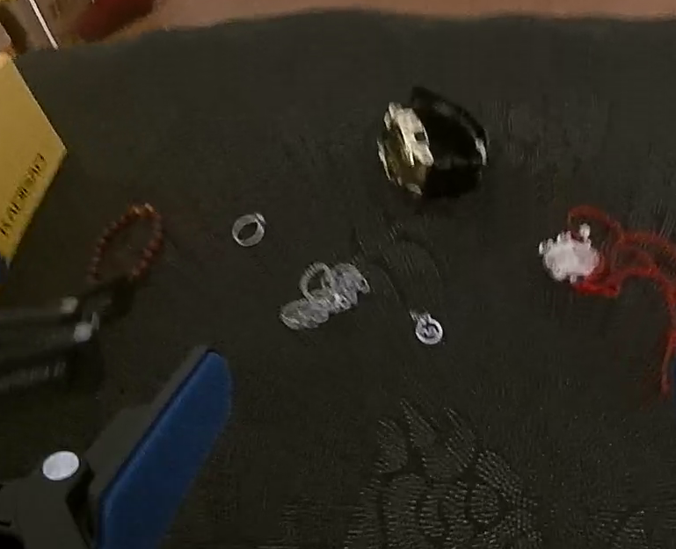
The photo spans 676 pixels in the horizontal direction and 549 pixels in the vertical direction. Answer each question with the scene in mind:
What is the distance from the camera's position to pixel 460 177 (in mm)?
304

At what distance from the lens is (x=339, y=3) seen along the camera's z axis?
4.101ft

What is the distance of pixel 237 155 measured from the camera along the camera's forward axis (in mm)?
378

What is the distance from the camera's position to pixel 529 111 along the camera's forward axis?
34.8 centimetres

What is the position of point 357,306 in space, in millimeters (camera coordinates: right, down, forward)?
(10, 17, 298)

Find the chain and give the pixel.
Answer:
(324, 296)

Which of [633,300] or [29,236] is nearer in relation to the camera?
[633,300]

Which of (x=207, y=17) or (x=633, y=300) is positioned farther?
(x=207, y=17)

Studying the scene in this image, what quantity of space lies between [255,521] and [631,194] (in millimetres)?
288

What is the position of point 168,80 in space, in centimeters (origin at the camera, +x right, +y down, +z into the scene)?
(-15.9, -16.6, 44.7)

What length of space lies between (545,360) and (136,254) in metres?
0.264

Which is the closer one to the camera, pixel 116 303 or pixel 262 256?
pixel 116 303

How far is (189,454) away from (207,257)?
0.808 ft

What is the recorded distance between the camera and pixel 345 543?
0.235m

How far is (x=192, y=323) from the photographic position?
31.3 centimetres

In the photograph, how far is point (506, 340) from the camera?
0.269 meters

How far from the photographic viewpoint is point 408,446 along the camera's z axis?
0.253 metres

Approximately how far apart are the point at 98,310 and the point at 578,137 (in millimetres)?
306
